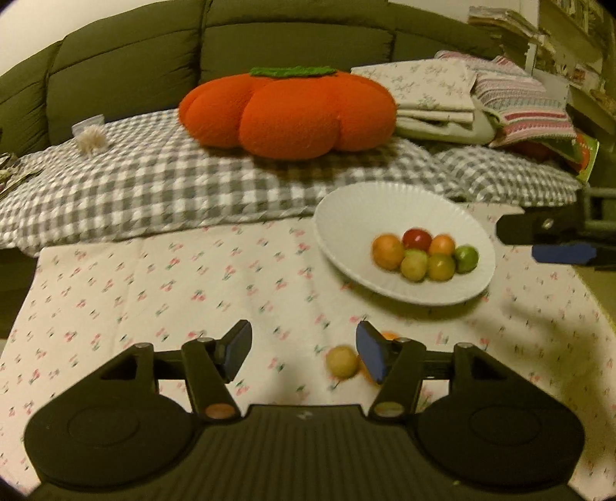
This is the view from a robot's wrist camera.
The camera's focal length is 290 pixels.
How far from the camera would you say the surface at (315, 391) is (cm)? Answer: 21.1 cm
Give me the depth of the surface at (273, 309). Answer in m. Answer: 0.271 m
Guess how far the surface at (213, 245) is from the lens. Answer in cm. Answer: 33.9 cm
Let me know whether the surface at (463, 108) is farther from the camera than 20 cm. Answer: Yep
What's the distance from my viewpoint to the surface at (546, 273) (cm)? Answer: 30.7 cm
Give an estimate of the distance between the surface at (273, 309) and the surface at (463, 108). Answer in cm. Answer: 55.6 cm
